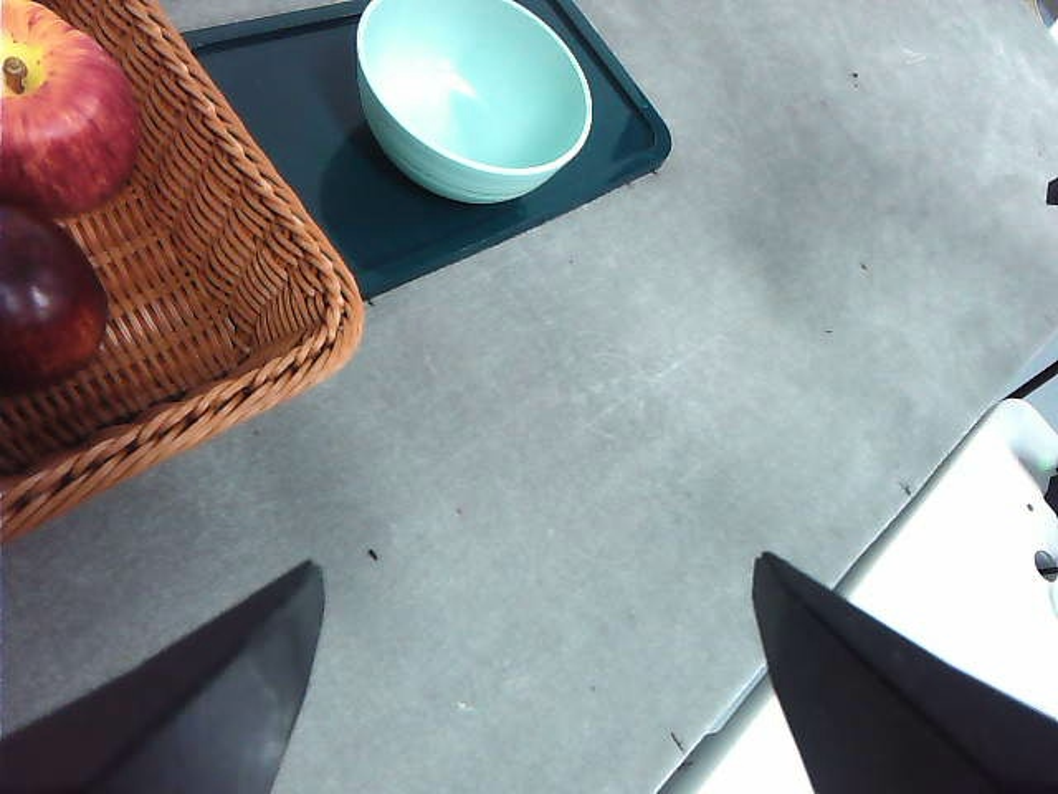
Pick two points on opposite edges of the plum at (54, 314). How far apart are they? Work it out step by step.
True size ≈ 5.5 cm
Edges: (54, 224), (54, 382)
Size in pixels = 382 - 224 = 158 px
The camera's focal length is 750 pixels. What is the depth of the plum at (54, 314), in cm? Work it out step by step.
Depth = focal length * true size / size in pixels = 750 * 5.5 / 158 = 26.1 cm
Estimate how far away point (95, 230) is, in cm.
31.9
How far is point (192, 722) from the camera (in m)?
0.08
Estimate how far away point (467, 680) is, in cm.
31.4
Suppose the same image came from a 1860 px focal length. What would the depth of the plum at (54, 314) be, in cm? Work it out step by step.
Depth = focal length * true size / size in pixels = 1860 * 5.5 / 158 = 64.7 cm
